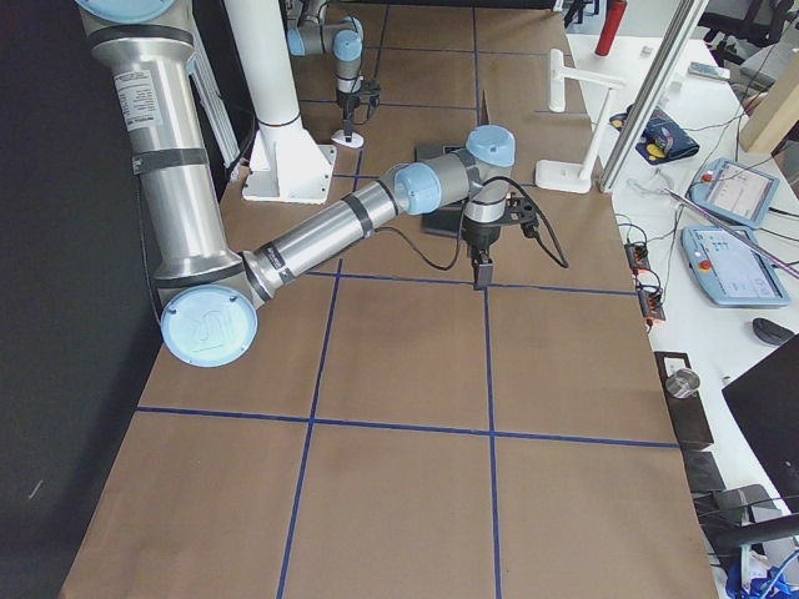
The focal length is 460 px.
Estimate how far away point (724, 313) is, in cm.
130.6
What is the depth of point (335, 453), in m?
0.981
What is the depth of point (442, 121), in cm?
164.9
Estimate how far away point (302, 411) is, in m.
1.035
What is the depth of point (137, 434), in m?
1.005
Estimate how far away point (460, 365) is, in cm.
110.1
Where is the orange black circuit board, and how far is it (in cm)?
(637, 253), 138.3 cm
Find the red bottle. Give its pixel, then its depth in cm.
(613, 20), 201.3 cm
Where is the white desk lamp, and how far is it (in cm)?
(547, 174), 145.5 cm
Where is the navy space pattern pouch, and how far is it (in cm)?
(661, 139), 172.6 cm
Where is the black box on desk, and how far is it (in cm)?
(682, 383), 107.9 cm
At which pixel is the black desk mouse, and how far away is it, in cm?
(769, 331), 124.8 cm
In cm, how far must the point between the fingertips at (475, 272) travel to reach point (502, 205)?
20.5
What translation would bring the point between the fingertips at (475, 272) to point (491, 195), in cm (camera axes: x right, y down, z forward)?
-0.7, -11.8, -20.6
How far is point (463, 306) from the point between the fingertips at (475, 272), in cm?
24.5
